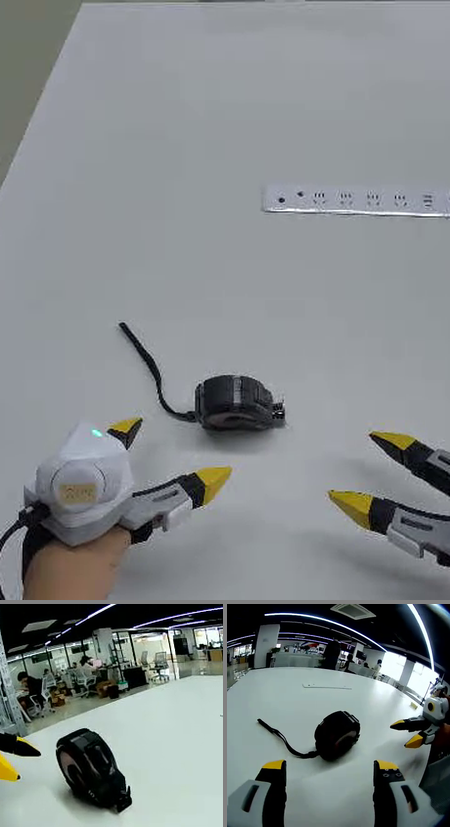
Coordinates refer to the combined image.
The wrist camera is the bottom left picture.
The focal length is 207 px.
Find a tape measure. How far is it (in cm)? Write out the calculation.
Position in the image: (91, 762)
Edge pixels: (71, 732), (110, 808)
Size in the image = sqrt((110 - 71)^2 + (808 - 732)^2) = 85 px
Real size ≈ 10.0 cm
Depth = focal length * real size / size in the image = 207 * 10.0 / 85 = 24.4 cm
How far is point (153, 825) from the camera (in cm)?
19.8
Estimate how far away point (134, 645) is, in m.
5.129
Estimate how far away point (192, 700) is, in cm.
59.2
